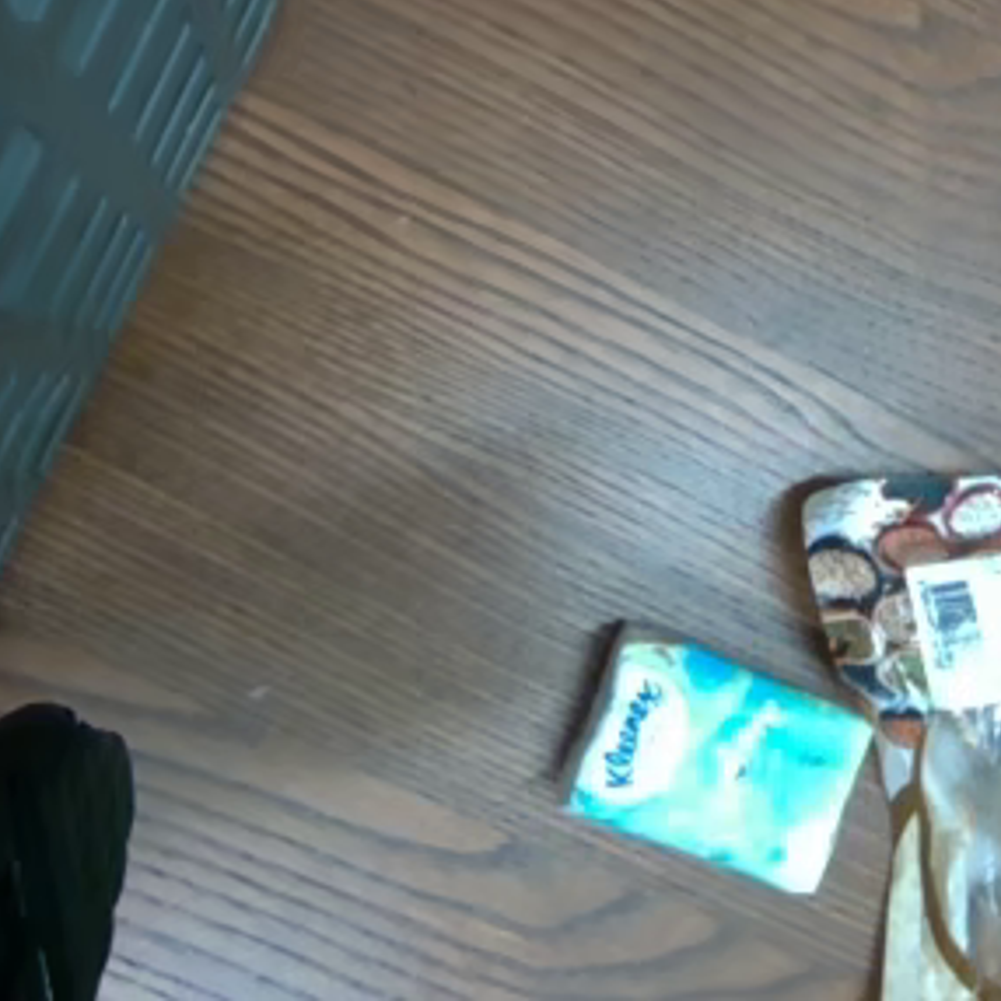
The breadth of the glossy teal tissue pack is about 5.1 centimeters.
The longest visible dimension of the glossy teal tissue pack is 7.5 centimeters.
From the viewpoint of this photo, the glossy teal tissue pack is 30.9 centimeters away.
